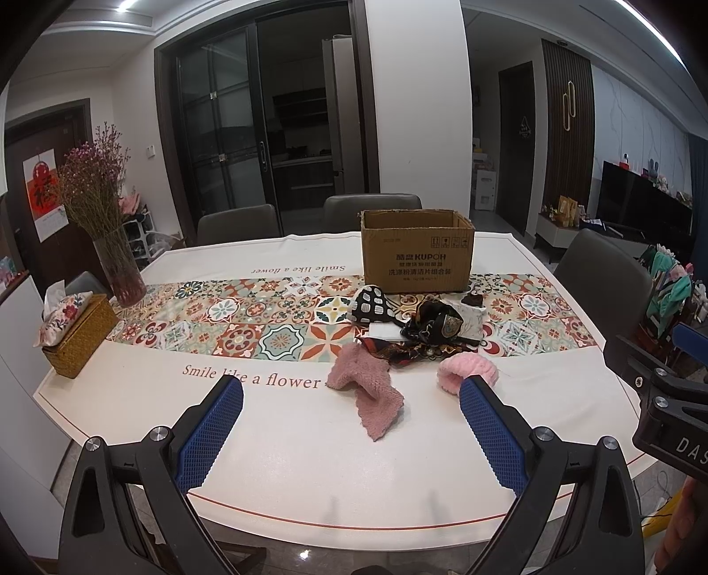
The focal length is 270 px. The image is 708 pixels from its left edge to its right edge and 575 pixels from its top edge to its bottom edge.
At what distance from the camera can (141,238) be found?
5.480 feet

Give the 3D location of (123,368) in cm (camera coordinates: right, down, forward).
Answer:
(-51.3, 15.3, 44.1)

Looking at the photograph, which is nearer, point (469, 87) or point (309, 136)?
point (469, 87)

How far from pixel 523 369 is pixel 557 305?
10.00 inches

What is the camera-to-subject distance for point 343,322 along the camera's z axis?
20.95 inches

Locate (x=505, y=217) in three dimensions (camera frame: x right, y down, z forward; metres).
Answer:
(2.067, -1.108, 3.087)

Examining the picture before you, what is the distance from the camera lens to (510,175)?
2.78 metres

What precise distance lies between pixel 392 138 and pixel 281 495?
1693 millimetres

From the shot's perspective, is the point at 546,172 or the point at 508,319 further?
the point at 546,172

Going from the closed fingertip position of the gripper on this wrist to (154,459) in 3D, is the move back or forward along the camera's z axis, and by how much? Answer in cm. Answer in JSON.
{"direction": "back", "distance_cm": 7.9}

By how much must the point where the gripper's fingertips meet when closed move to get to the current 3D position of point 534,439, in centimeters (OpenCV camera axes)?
(5.7, 0.8, -6.8)

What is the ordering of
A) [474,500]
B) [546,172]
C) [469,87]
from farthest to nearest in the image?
[546,172]
[469,87]
[474,500]

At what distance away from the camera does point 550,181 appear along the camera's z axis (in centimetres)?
197.4

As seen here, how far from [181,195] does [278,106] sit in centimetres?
223.5

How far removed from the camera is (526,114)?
6.709 feet

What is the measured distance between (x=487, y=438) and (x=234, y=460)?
0.35m

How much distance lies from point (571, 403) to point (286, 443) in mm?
446

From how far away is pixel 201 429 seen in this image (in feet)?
0.24

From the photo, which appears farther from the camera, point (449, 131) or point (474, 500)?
point (449, 131)

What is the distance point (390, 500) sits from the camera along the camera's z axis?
25.3 centimetres

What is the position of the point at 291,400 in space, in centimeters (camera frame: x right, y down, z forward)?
(-8.9, 15.1, 38.6)

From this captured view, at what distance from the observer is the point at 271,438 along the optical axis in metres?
0.33

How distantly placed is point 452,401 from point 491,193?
3.84 metres

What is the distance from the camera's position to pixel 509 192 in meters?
2.89

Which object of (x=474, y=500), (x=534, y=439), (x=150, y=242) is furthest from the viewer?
(x=150, y=242)

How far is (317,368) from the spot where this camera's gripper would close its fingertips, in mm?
320

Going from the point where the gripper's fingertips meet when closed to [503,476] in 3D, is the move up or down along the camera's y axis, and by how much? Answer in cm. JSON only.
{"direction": "down", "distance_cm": 2.2}
